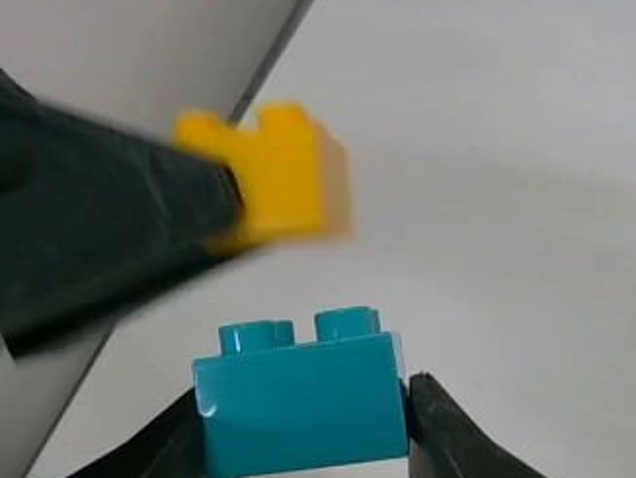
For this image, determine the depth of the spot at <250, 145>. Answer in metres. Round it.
0.14 metres
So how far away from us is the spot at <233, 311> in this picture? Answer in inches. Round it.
22 inches
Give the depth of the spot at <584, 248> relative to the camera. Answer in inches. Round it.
16 inches
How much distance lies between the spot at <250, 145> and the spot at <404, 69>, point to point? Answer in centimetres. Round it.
46 centimetres
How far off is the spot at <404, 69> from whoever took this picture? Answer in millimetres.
581 millimetres
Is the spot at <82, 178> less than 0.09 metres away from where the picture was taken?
no
